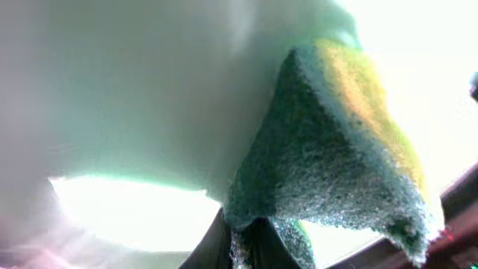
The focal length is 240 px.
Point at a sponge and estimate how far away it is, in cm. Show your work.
Pixel: (331, 171)
Edges: (332, 225), (364, 53)
Size in the image = √((364 - 332)² + (225 - 53)²) = 175 px
True size ≈ 7.5 cm
Distance from the camera = focal length · true size / size in the image = 240 · 7.5 / 175 = 10.3 cm
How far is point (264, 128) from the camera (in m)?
0.098
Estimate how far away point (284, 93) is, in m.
0.091
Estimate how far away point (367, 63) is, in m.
0.096
